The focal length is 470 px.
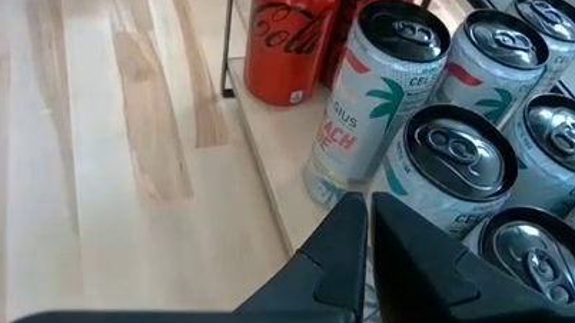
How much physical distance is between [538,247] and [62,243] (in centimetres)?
32.1

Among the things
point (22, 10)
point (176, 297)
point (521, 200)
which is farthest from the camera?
point (22, 10)

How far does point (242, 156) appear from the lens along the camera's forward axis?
1.412ft

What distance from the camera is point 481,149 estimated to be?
20.4cm

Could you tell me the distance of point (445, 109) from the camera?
21.5 centimetres

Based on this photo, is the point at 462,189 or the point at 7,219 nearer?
the point at 462,189

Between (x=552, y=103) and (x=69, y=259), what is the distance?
0.335 meters

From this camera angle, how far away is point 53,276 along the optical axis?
1.128 ft

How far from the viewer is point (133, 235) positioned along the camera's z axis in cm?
37.1

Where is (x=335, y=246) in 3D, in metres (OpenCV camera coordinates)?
(0.008, 0.014, 0.076)

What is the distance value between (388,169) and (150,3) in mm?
426

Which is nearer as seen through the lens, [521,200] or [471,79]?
[521,200]

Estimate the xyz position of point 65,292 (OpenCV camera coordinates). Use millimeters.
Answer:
(-152, 90, 339)

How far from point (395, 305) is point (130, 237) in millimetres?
319

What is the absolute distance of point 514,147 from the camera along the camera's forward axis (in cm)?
22.3

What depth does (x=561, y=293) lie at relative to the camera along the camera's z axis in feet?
0.552

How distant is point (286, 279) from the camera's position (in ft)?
0.220
